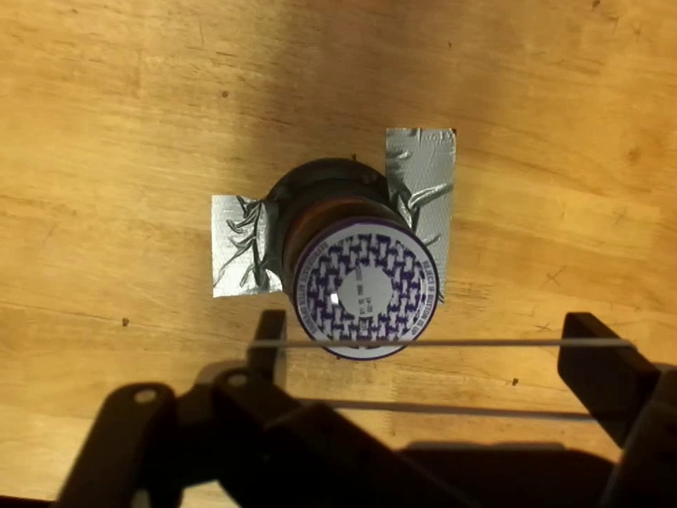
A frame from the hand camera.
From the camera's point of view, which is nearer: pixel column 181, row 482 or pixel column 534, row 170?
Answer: The nearer one is pixel column 181, row 482.
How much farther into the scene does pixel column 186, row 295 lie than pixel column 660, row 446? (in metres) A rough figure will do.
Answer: By about 0.27m.
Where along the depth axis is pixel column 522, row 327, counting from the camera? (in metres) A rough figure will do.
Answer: Its depth is about 0.39m.
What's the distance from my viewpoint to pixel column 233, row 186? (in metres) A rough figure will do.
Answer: It's roughly 0.34m from the lens.
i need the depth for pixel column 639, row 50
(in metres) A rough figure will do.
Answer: 0.35m, roughly.
